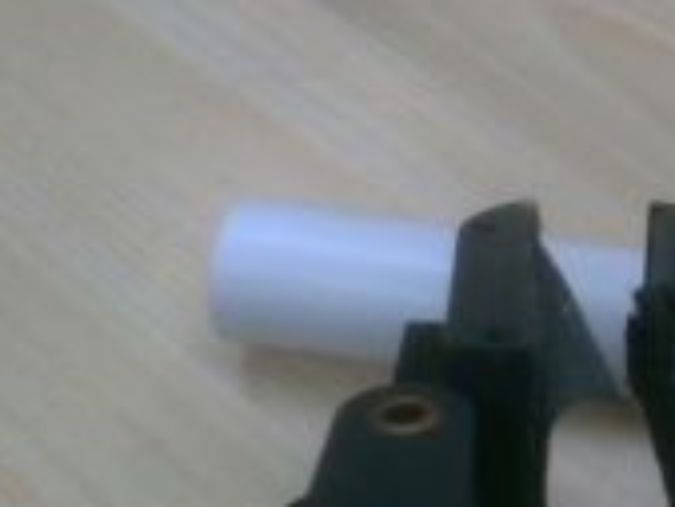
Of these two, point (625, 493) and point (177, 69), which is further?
point (177, 69)

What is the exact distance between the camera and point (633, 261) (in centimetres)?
12.9

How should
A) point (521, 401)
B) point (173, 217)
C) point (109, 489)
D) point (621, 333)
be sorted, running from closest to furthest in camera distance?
point (521, 401) < point (621, 333) < point (109, 489) < point (173, 217)

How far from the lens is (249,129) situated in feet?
0.631

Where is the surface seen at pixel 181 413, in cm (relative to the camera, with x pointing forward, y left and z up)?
(16.3, 2.6, -2.8)

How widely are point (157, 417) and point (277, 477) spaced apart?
25 millimetres

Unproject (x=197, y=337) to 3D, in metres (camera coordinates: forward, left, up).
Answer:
(0.170, 0.025, -0.015)

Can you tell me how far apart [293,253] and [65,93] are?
0.086m

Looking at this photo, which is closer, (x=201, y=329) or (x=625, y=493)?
(x=625, y=493)

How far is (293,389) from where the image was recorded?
16.1 cm

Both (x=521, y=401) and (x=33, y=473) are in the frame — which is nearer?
(x=521, y=401)

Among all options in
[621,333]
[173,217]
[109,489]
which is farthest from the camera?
[173,217]

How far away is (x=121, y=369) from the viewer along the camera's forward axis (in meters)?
0.169

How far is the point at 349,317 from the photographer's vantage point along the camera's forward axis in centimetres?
14.7

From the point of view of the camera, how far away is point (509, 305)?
0.266 feet

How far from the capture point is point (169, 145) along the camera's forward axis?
0.635 ft

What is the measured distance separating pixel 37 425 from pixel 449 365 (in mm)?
111

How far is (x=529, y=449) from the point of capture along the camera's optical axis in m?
0.075

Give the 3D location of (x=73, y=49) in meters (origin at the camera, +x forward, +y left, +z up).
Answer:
(0.212, 0.059, 0.047)

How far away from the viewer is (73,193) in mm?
191

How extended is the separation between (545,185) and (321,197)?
0.150 ft

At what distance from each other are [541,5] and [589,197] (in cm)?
5.5
